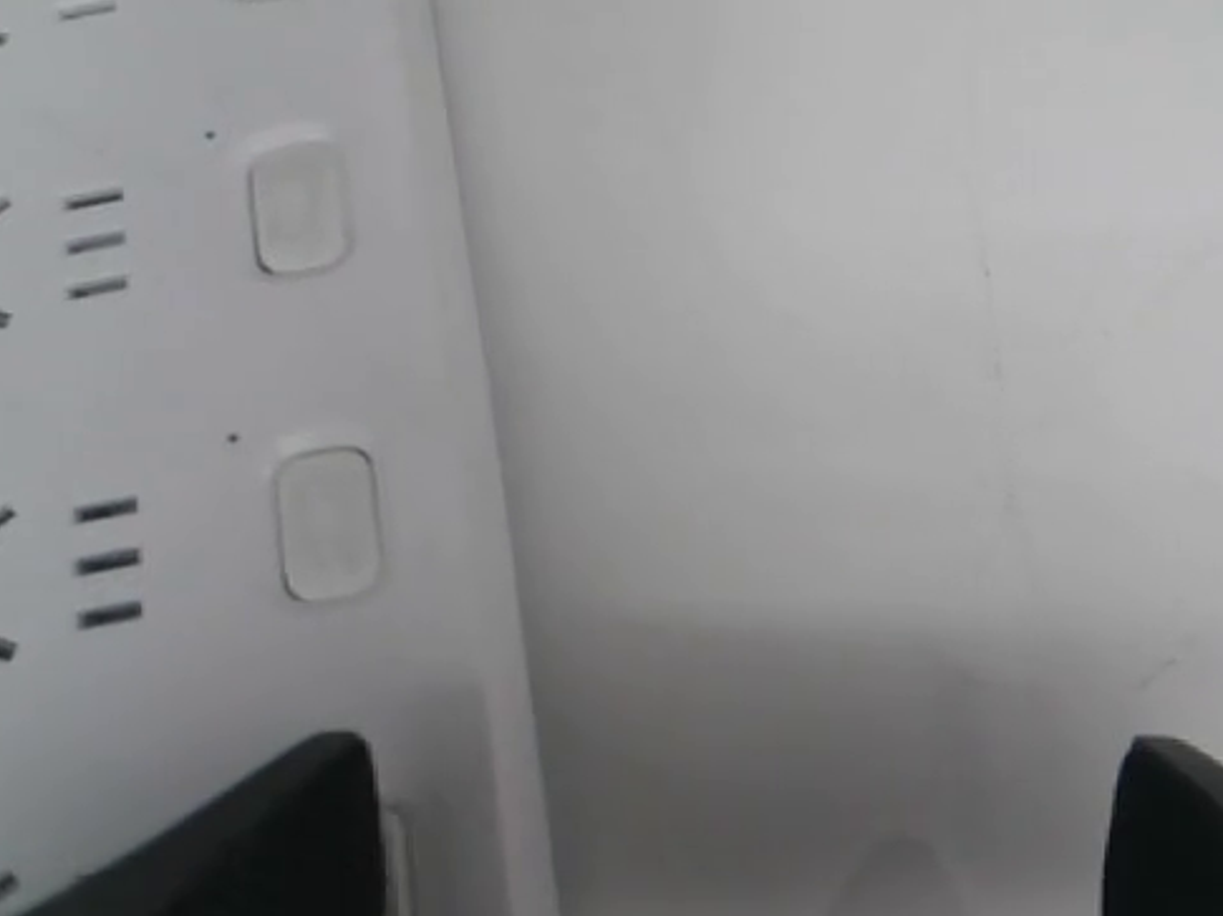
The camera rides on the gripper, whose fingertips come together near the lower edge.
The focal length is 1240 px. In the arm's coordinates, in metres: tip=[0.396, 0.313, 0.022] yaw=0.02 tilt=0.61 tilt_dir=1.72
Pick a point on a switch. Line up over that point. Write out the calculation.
Switch: at (392, 897)
Spot straight below the gripper: (760, 876)
Error right in the image ≈ -0.030 m
Error up in the image ≈ 0.000 m
Image right, in the arm's axes = (cos(yaw), sin(yaw)) = (cos(0.02), sin(0.02)) = (1.000, 0.020)
Image up, in the arm's axes = (-sin(yaw), cos(yaw)) = (-0.020, 1.000)
Move = error right × image right + error up × image up = -0.030 × (1.000, 0.020) + 0.000 × (-0.020, 1.000) = (-0.030, -0.001) m
Target = tip + move = (0.396, 0.313) + (-0.030, -0.001) = (0.366, 0.312) m
Length of the move = √((-0.030)² + (-0.001)²) = 0.030 m
Lined up to begin with (within 0.02 m)? 0.030 ≥ 0.02, so no
